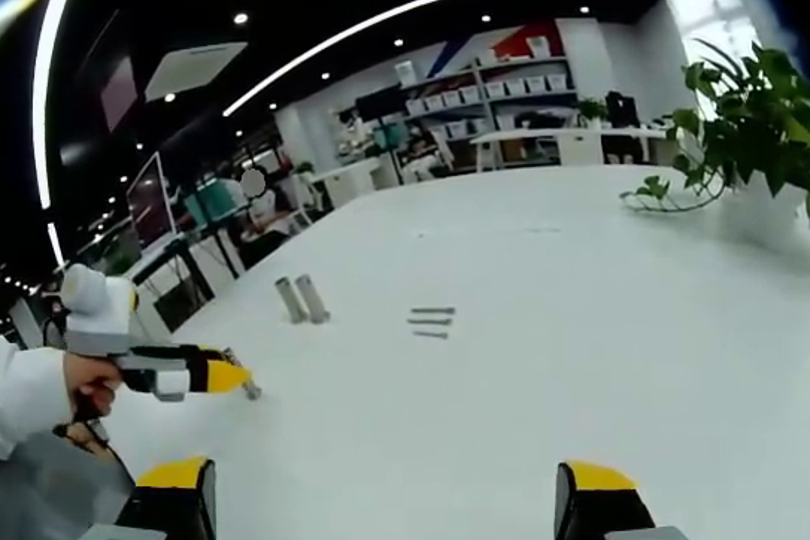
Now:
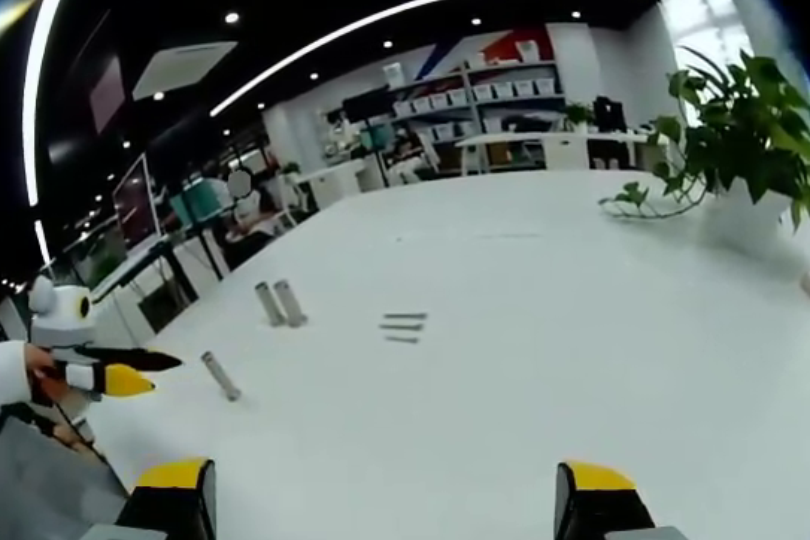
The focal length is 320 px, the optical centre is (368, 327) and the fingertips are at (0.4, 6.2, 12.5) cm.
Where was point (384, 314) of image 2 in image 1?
[411, 308]
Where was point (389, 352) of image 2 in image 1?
[415, 348]
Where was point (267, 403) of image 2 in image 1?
[288, 402]
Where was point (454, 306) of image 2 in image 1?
[477, 300]
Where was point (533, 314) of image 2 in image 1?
[560, 308]
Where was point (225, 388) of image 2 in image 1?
[246, 386]
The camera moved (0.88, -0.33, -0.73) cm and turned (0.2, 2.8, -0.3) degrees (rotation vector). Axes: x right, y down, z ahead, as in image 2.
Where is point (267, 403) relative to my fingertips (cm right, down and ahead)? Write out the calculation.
In image 1: (288, 402)
Lens distortion: small
Without the rotation = (288, 402) rotated by (-0.2, -2.8, 0.3) degrees = (271, 404)
Disparity in x = 271 - 267 = 4 px, too small to triangulate
Depth by eye: about 30.8 cm
Right of the camera: about -10.3 cm
Down from the camera: about 7.8 cm
Offset = (right, down, depth) - fingertips = (-10.3, 7.8, 30.8) - (0.4, 6.2, 12.5) = (-10.7, 1.6, 18.3) cm
Between the fingers? no
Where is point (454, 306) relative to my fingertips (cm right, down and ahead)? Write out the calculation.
In image 1: (477, 300)
Lens distortion: small
Without the rotation = (477, 300) rotated by (-0.2, -2.8, 0.3) degrees = (460, 302)
Disparity in x = 460 - 454 = 6 px, too small to triangulate
Depth by eye: about 35.2 cm
Right of the camera: about 9.6 cm
Down from the camera: about -2.4 cm
Offset = (right, down, depth) - fingertips = (9.6, -2.4, 35.2) - (0.4, 6.2, 12.5) = (9.2, -8.6, 22.7) cm
Between the fingers? no
